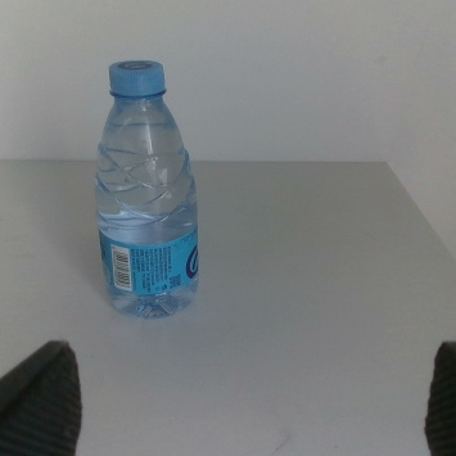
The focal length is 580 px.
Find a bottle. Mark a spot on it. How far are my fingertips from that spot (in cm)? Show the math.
Where the fingertips would meet: pixel (259, 379), depth ≈ 11.9 cm
Bottle: pixel (145, 185), depth ≈ 35.3 cm
Forward = object depth − fingertip depth = 35.3 − 11.9 = 23.4 cm
Right of the fingertips ≈ -5.6 cm
Down from the fingertips ≈ -5.5 cm
Total distance = √(forward² + right² + down²) = √(23.4² + (-5.6)² + (-5.5)²) = 24.7 cm
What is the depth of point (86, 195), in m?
0.581
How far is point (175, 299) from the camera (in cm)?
39.3
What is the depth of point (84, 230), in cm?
52.0
